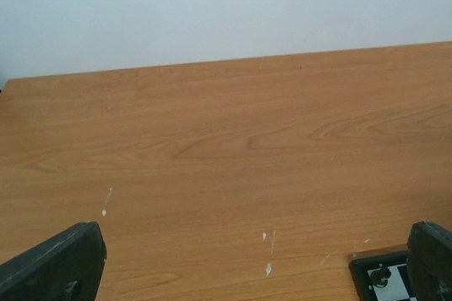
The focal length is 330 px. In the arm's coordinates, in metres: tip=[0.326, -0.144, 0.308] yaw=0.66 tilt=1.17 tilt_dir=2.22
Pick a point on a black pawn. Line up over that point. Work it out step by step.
Black pawn: pixel (380, 275)
Going straight down, the gripper lands: below the picture
Error right in the picture ≈ 0.131 m
Error up in the picture ≈ 0.073 m
Picture right, in the arm's axes = (cos(yaw), sin(yaw)) = (cos(0.66), sin(0.66)) = (0.790, 0.613)
Picture up, in the arm's axes = (-sin(yaw), cos(yaw)) = (-0.613, 0.790)
Move = error right * picture right + error up * picture up = 0.131 * (0.790, 0.613) + 0.073 * (-0.613, 0.790) = (0.059, 0.138) m
Target = tip + move = (0.326, -0.144) + (0.059, 0.138) = (0.385, -0.006) m
Distance to move = sqrt(0.059^2 + 0.138^2) = 0.150 m
Already lined up (within 0.02 m)? 0.150 >= 0.02, so no
